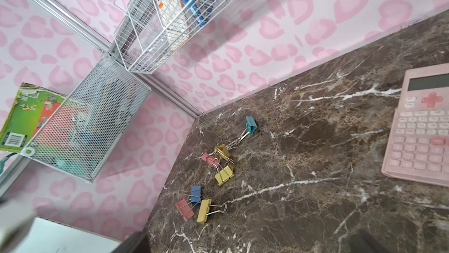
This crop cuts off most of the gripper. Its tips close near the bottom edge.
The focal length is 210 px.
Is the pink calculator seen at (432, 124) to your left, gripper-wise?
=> no
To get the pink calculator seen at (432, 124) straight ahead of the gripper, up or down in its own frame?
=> down
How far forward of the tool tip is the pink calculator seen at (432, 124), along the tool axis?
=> approximately 17.2 cm
